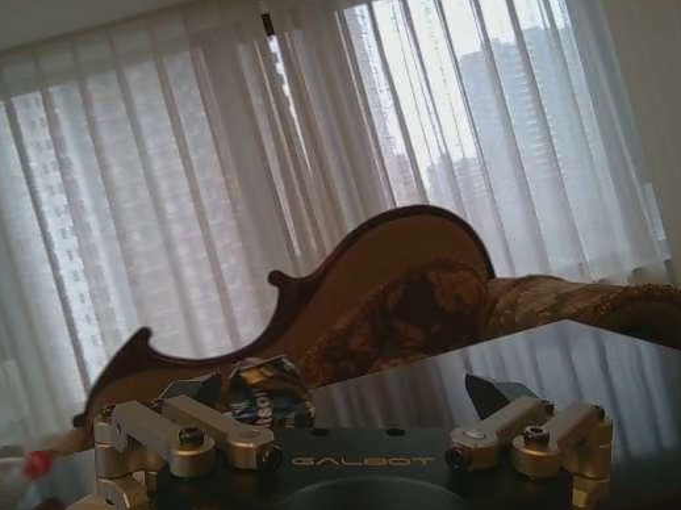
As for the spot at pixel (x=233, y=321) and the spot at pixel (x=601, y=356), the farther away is the spot at pixel (x=233, y=321).
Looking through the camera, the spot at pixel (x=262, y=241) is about two hundred fifty-four centimetres away.
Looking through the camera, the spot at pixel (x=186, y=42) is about two hundred fifty-two centimetres away.
